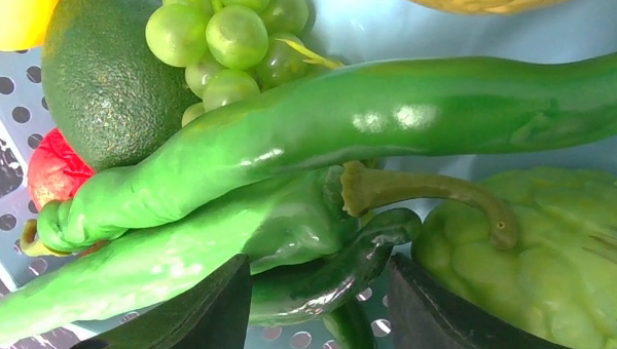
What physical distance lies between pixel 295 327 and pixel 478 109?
0.410 feet

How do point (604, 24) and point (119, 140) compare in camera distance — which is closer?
point (604, 24)

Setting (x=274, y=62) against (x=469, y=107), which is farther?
(x=274, y=62)

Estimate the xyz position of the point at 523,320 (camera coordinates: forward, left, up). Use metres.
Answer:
(0.103, -0.052, -0.035)

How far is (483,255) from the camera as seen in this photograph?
0.370 feet

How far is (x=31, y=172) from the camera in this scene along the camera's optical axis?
0.208 metres

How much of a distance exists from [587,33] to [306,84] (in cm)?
8.8

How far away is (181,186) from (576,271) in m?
0.102

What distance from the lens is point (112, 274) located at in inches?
6.22

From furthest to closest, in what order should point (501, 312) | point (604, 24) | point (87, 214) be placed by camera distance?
point (87, 214) > point (604, 24) > point (501, 312)

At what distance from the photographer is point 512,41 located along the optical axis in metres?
0.139

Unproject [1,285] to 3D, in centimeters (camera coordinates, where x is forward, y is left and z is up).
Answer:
(52.8, 36.4, -13.3)

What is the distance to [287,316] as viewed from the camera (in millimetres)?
137

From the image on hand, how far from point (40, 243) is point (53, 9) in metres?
0.100

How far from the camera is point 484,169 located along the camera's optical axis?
6.05 inches

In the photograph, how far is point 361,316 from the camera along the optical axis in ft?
0.496

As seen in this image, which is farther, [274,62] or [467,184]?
[274,62]

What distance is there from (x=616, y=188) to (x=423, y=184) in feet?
0.164

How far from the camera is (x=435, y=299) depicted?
0.329 ft

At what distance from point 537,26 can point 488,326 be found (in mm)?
96

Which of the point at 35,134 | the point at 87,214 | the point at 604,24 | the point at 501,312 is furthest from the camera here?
the point at 35,134

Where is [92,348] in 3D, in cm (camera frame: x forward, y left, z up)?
(7.3, 3.6, -2.9)

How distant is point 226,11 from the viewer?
0.139 meters
